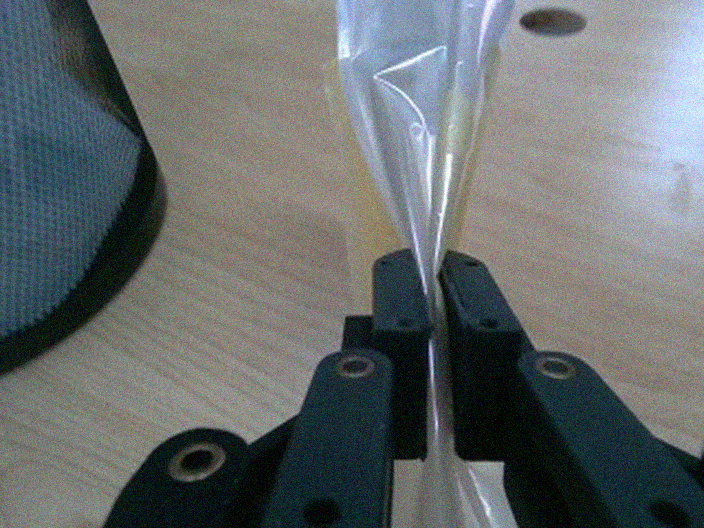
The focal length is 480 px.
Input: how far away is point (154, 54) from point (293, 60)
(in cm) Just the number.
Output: 12.4
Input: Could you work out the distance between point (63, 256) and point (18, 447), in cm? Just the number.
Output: 7.8
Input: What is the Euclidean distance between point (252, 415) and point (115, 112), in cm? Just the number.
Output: 15.8
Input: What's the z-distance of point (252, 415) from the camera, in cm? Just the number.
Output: 18.7
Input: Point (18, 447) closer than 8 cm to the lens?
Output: No
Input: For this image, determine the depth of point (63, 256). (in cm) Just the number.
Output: 21.5
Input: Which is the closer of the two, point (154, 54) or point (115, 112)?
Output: point (115, 112)
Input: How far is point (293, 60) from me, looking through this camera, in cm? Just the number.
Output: 36.6
